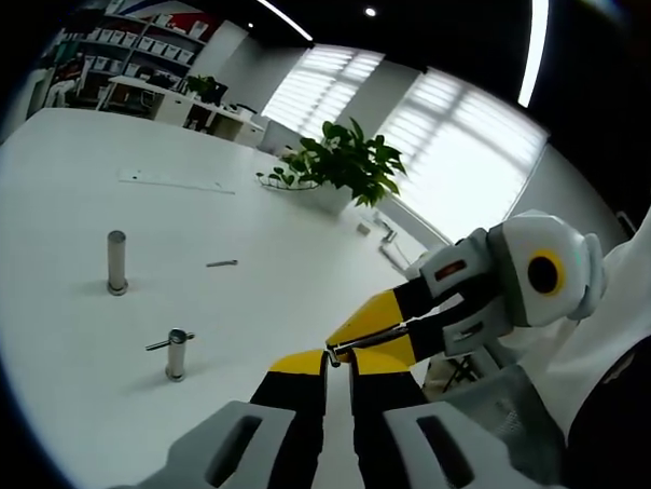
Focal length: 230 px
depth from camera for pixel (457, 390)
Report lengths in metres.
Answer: 0.240 metres.
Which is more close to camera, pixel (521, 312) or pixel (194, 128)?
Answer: Pixel (521, 312).
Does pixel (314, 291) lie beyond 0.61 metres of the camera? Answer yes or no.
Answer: No.
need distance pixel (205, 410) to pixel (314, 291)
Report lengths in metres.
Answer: 0.264 metres.
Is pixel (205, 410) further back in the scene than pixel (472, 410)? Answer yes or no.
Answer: No.
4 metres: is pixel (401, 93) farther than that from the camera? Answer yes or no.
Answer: No.
